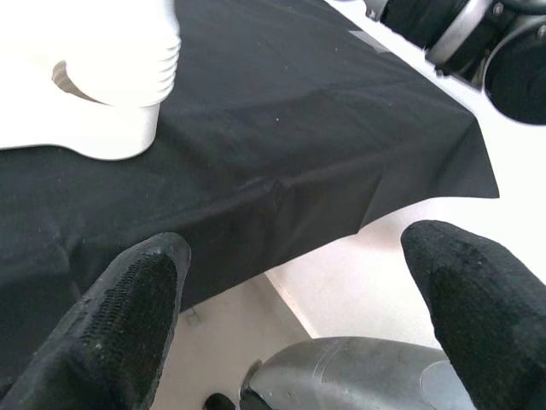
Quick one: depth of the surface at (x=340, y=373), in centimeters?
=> 31.6 cm
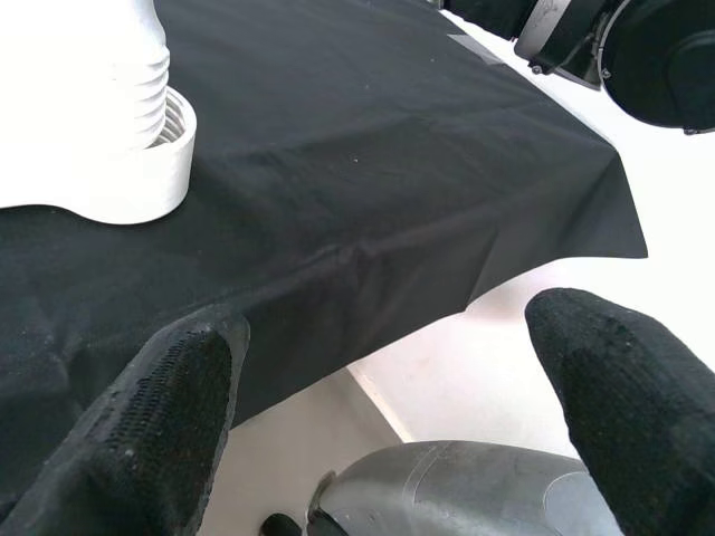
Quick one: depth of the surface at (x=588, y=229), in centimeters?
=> 51.0 cm
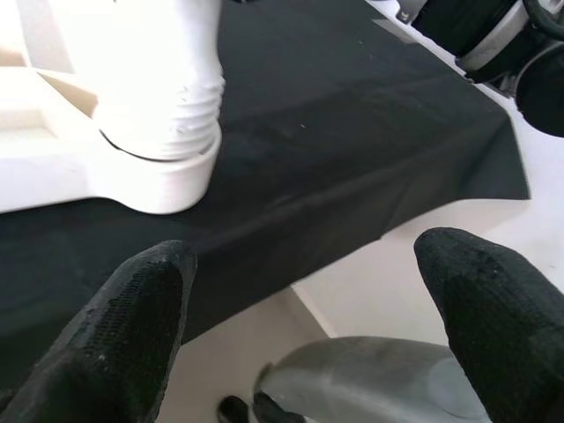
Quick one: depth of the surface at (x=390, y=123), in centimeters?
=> 36.6 cm
